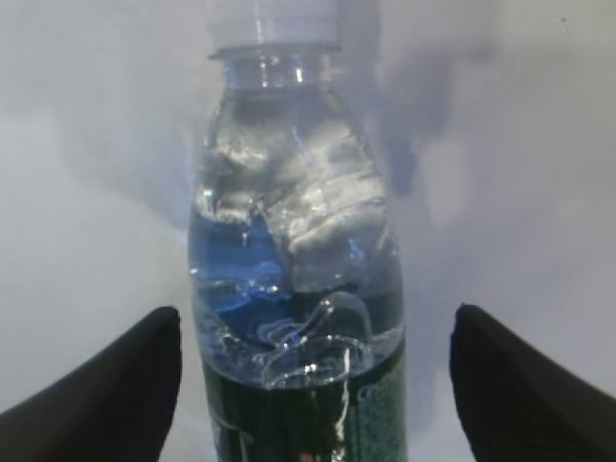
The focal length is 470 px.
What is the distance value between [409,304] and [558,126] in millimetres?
84

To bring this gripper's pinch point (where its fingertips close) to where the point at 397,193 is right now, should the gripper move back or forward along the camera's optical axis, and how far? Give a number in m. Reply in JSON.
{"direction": "forward", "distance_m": 0.048}

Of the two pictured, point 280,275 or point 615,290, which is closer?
point 280,275

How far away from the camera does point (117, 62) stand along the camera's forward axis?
14.3 centimetres

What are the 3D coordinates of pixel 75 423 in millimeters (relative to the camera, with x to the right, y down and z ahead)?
(-34, 30, 70)

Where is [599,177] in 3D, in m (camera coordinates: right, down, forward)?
(0.110, -0.014, 0.180)

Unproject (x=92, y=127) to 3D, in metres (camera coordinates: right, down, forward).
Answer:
(-0.066, -0.027, 0.146)

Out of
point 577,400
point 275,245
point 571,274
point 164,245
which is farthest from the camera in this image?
point 571,274

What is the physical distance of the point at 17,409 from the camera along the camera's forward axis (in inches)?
2.93

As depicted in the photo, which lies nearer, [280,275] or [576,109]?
[280,275]

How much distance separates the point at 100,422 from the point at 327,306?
5.7 centimetres

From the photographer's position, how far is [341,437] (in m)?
0.121

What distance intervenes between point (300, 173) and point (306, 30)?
0.052m

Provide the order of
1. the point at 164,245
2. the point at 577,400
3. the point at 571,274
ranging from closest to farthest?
the point at 577,400
the point at 164,245
the point at 571,274

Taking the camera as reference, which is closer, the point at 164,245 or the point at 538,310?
the point at 164,245

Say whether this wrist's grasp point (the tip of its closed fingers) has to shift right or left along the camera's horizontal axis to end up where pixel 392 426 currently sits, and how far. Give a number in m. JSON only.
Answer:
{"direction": "right", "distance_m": 0.021}

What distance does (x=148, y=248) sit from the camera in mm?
160

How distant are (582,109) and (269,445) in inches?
6.04

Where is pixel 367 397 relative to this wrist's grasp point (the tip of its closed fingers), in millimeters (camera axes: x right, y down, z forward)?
(13, 15, 1)

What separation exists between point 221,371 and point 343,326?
0.033 m

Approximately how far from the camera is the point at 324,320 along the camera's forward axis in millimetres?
117

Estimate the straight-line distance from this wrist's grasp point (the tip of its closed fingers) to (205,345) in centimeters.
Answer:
3.0

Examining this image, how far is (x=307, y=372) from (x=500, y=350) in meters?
0.046

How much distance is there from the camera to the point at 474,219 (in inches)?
6.95

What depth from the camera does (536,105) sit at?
16.8cm

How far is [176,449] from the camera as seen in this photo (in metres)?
0.183

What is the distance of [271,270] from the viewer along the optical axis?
11.5 centimetres
